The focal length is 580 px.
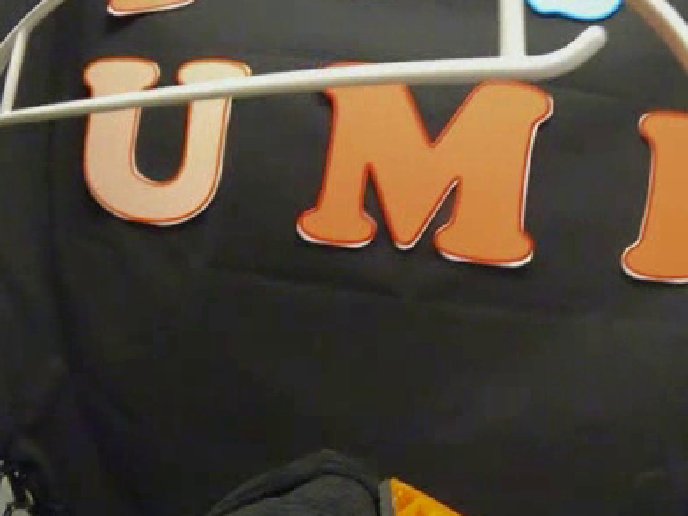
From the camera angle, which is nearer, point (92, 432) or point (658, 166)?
point (658, 166)

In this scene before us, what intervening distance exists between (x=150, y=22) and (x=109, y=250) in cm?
51.6

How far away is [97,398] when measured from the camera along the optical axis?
1028 mm

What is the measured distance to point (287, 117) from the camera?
3.123 feet

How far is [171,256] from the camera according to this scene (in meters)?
0.99

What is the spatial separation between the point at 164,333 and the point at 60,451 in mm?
470

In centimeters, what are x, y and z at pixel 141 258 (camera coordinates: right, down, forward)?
(-37.8, 0.4, 100.7)

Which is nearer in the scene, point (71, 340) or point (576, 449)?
point (576, 449)

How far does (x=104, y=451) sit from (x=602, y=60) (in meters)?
1.28

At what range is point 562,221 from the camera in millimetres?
860

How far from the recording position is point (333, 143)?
3.073ft

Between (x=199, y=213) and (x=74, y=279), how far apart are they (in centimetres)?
32.0

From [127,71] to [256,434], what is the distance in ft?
2.65

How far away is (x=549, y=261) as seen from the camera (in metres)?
0.86

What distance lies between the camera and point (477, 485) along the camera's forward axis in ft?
2.85

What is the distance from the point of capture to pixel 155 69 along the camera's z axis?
977 millimetres

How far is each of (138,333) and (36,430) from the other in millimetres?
450

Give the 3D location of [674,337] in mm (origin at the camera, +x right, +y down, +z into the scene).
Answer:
(544, 159, 811)

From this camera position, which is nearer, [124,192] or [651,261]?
[651,261]

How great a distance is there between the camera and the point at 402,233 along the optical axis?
909mm

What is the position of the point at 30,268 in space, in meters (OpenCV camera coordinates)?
(-0.666, 0.037, 1.070)
